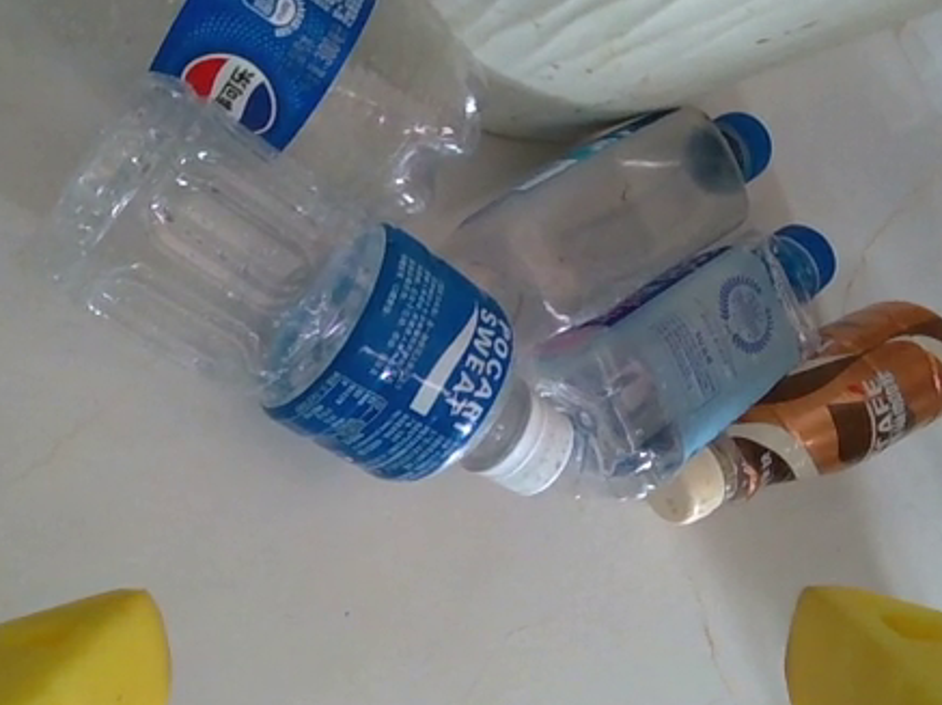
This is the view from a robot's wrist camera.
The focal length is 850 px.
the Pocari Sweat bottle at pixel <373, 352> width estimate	6 cm.
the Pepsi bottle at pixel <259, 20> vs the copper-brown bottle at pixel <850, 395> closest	The Pepsi bottle.
